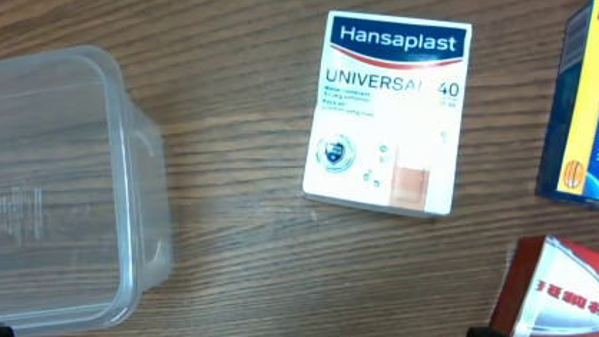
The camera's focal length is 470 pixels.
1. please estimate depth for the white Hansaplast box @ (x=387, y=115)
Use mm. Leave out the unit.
257
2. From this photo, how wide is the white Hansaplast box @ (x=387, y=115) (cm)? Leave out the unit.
8
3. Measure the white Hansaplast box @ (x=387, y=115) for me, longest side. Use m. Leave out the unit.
0.11
